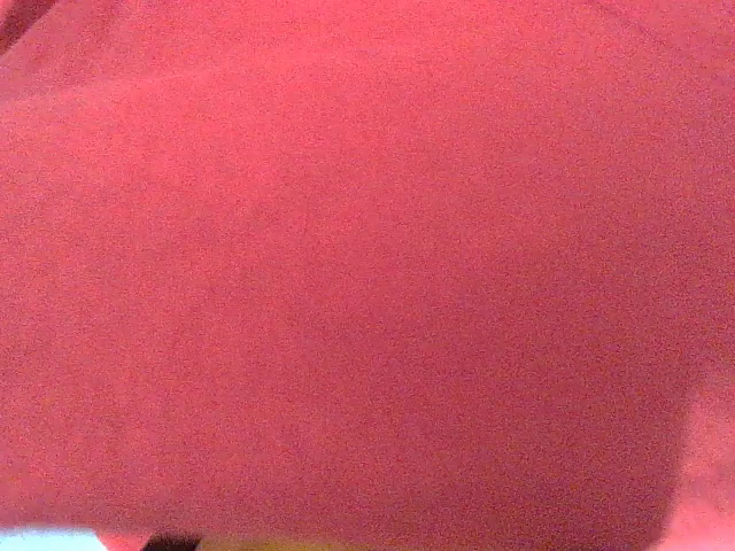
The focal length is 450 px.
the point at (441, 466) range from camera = 0.071 m.
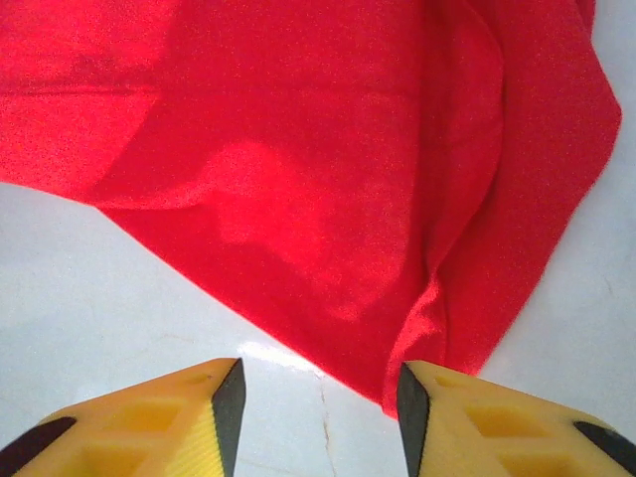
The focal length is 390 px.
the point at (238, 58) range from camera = 0.176 m.
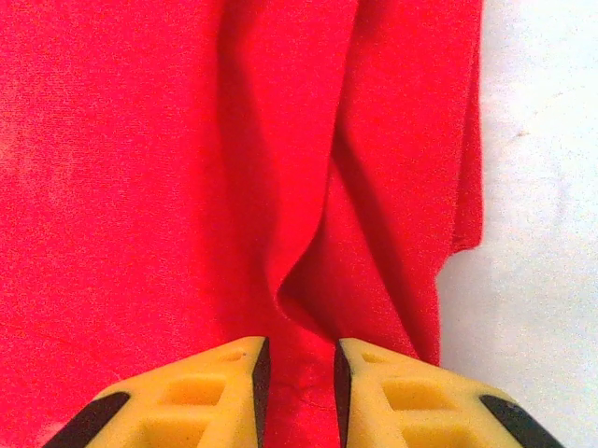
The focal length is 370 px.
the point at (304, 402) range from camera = 0.114 m.
